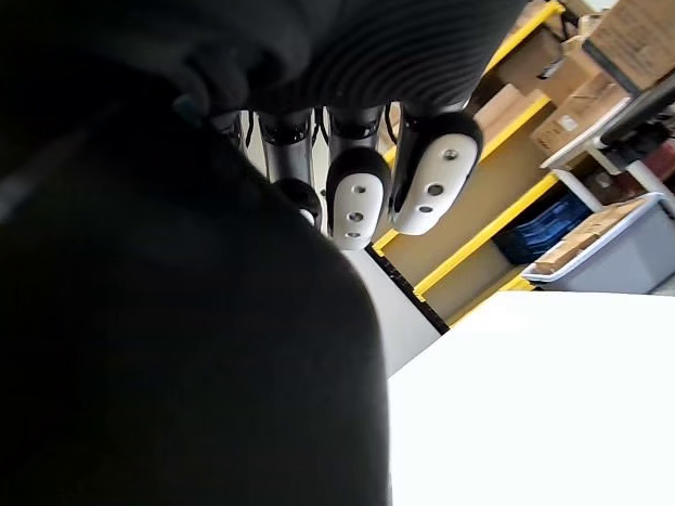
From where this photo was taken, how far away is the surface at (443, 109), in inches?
Its depth is about 3 in.
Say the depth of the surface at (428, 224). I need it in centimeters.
Depth: 12 cm.
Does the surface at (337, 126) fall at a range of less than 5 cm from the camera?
No
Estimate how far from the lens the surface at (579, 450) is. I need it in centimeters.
It's about 14 cm away.
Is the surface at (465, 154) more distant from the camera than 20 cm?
No
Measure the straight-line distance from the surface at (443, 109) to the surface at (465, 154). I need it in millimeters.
It comes to 14 mm.
